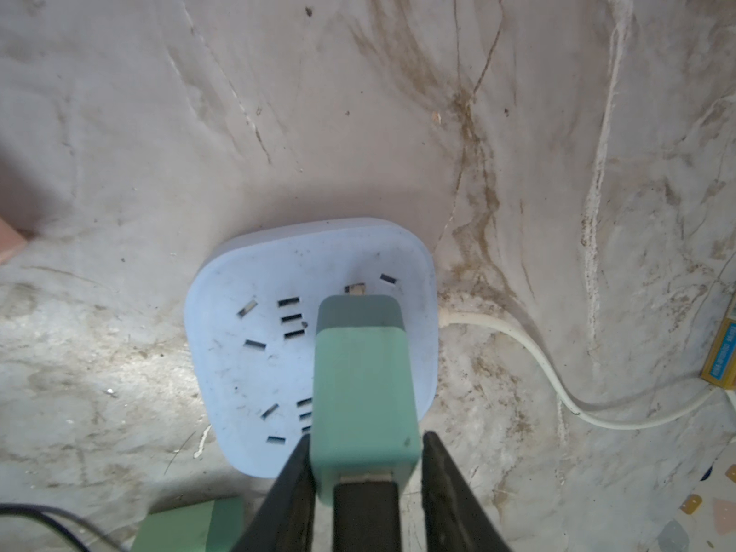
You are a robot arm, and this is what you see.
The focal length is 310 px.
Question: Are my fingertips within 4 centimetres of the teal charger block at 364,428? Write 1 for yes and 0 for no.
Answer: 1

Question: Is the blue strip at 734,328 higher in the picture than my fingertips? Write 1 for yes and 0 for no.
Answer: 1

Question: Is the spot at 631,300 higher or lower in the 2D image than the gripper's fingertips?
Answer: higher

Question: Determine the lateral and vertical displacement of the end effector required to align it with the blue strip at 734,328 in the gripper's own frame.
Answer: right by 29.6 centimetres; down by 6.2 centimetres

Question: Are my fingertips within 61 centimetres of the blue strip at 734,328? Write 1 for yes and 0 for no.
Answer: 1

